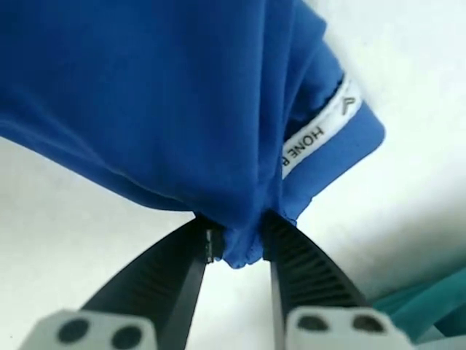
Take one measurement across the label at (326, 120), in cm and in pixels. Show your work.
Physical size ≈ 3.7 cm
Opposite edges: (281, 172), (357, 87)
Size in the image = sqrt((357 - 281)^2 + (172 - 87)^2) = 114 px
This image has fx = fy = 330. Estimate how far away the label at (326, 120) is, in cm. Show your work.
Depth = focal length * physical size / size in the image = 330 * 3.7 / 114 = 10.7 cm
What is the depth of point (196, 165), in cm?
11.9
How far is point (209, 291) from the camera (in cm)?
15.1
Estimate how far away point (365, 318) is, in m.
0.076
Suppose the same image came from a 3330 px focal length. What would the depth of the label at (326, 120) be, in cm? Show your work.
Depth = focal length * physical size / size in the image = 3330 * 3.7 / 114 = 108.1 cm
